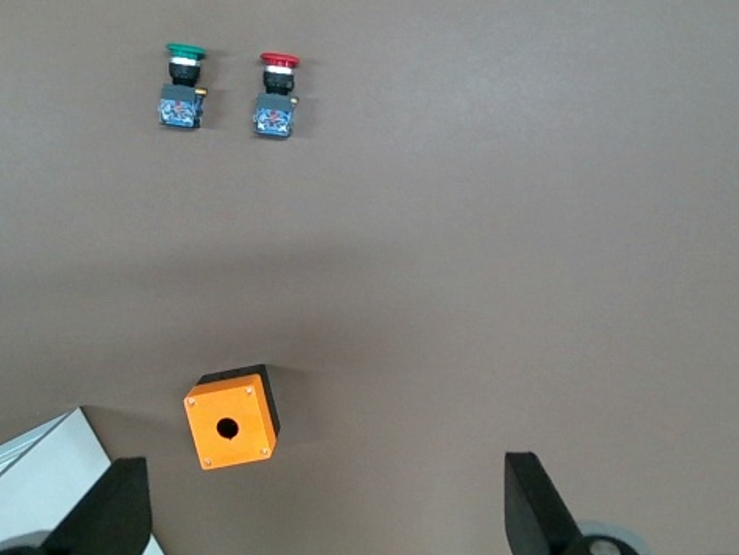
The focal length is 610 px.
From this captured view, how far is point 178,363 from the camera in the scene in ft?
2.155

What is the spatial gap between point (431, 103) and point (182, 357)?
1.231ft

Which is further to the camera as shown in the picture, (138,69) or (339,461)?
(339,461)

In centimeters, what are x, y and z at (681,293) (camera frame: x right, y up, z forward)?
(32.8, -1.6, 63.5)

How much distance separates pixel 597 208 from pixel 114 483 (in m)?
0.575

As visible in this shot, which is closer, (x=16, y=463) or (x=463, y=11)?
(x=16, y=463)

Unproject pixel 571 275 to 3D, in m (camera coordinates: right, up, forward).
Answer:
(0.210, 0.002, 0.633)

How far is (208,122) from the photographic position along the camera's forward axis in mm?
605

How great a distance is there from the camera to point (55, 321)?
649mm

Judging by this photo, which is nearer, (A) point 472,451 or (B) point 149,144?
(B) point 149,144

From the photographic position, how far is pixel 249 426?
0.603m

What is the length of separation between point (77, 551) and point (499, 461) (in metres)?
0.611

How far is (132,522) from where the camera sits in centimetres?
14.2

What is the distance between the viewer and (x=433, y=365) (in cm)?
65.4

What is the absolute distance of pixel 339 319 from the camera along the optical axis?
645mm

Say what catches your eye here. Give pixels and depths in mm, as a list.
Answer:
- red-capped switch (278, 91): 579 mm
- green-capped switch (180, 83): 578 mm

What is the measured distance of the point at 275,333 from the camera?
0.649 meters

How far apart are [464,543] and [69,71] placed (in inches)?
26.00
